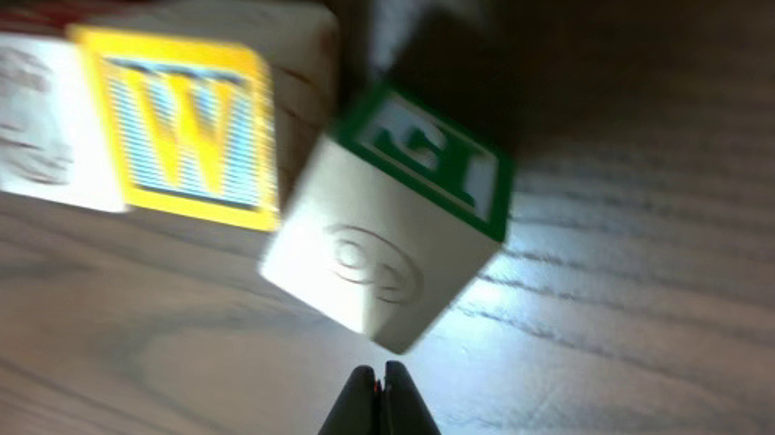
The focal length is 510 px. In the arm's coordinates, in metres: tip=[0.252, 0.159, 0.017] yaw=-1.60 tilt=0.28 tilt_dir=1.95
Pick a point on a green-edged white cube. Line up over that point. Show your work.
Green-edged white cube: pixel (390, 236)
Going straight down, the gripper lands at: (402, 303)
Gap right in the picture ≈ 0.004 m
Gap up in the picture ≈ 0.039 m
Picture right, in the arm's axes = (cos(yaw), sin(yaw)) = (cos(-1.60), sin(-1.60)) = (-0.029, -1.000)
Picture up, in the arm's axes = (-sin(yaw), cos(yaw)) = (1.000, -0.029)
Move = gap right × picture right + gap up × picture up = 0.004 × (-0.029, -1.000) + 0.039 × (1.000, -0.029) = (0.039, -0.005) m
Goal = tip + move = (0.252, 0.159) + (0.039, -0.005) = (0.291, 0.154) m
Length of the move = √(0.039² + (-0.005)²) = 0.039 m
Lined up to begin with (within 0.02 m)? 0.039 ≥ 0.02, so no
